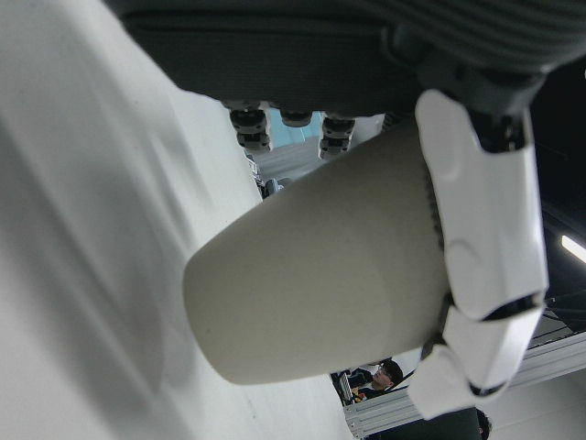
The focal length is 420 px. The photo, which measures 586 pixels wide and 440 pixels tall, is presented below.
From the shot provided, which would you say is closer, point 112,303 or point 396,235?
point 396,235

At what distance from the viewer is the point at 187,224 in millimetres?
231

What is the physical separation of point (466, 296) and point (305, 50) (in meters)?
0.056

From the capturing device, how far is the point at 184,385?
6.38 inches

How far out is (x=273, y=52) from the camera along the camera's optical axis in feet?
0.256

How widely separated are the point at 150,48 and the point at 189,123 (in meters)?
0.244

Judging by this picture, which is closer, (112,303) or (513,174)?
(513,174)

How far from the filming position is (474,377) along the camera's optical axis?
93mm

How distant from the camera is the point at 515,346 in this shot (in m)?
0.085

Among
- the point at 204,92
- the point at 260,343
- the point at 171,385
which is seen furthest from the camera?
the point at 171,385

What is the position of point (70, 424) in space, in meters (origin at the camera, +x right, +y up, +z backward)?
(-0.051, -0.047, -0.096)

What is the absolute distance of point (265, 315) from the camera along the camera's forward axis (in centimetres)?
11.6

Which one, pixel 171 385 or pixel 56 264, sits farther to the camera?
pixel 171 385

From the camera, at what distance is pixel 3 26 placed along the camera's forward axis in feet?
0.392

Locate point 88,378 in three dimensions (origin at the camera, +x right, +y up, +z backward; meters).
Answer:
(-0.052, -0.041, -0.107)

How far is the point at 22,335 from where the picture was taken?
90mm

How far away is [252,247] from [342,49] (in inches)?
2.42

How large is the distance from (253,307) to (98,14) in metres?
0.166

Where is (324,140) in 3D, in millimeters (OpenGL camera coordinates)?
(13, 34, -188)

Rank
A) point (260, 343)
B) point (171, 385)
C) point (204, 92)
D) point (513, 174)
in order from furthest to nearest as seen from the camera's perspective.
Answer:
point (171, 385)
point (260, 343)
point (204, 92)
point (513, 174)

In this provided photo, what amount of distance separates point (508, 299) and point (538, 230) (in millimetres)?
14

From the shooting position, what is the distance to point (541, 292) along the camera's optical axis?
0.080 meters
